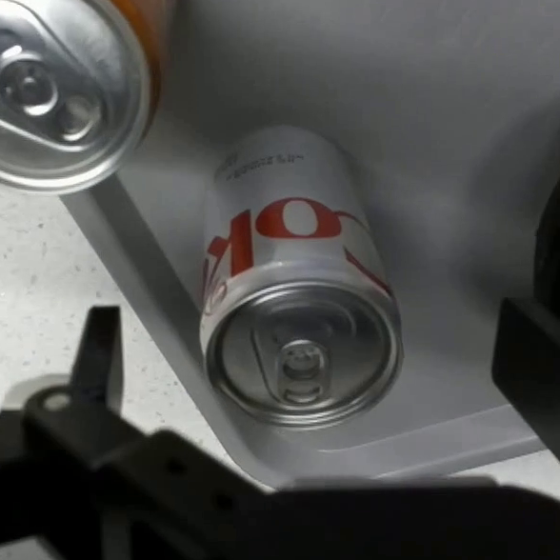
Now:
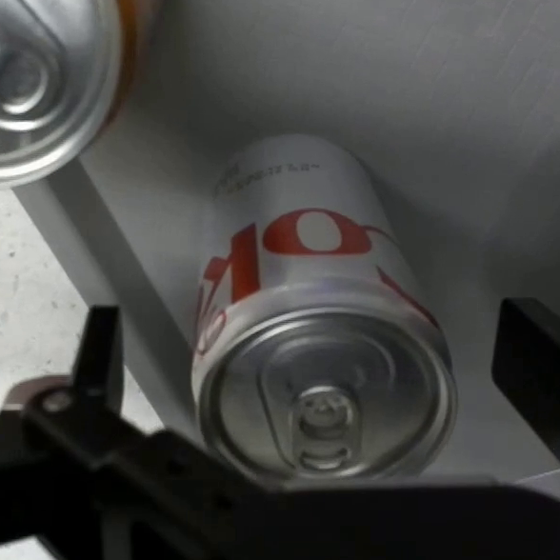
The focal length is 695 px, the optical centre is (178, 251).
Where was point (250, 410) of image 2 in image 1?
[245, 359]
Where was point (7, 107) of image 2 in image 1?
[64, 136]
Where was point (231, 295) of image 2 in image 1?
[231, 269]
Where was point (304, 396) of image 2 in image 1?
[286, 347]
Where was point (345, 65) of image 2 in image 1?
[326, 66]
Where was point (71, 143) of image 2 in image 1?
[111, 161]
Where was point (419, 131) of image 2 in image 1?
[390, 121]
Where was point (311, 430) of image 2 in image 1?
[292, 372]
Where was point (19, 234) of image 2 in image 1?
[47, 208]
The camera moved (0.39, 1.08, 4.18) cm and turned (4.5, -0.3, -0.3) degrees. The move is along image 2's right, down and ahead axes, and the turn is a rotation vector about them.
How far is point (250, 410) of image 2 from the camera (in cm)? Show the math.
Match in image 1: (245, 359)
Lens distortion: small
With the camera's turn undone = (245, 359) rotated by (-4.5, 0.3, 0.3) degrees = (249, 416)
Shift in y = 416 - 410 = 6 px, too small to triangulate
Depth ≈ 14.9 cm
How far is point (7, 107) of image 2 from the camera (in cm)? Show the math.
Match in image 1: (64, 136)
Lens distortion: small
With the camera's turn undone = (64, 136) rotated by (-4.5, 0.3, 0.3) degrees = (69, 191)
Shift in y = 191 - 107 = 84 px
Pixels from centre = 191 - 251 = -60 px
Depth = (focal length · move down - pixels from centre · move ahead) / shift = (695 · 1.08 - (-60) · 4.18) / 84 = (750.6 - (-250.8)) / 84 = 1001.4 / 84 = 11.9 cm
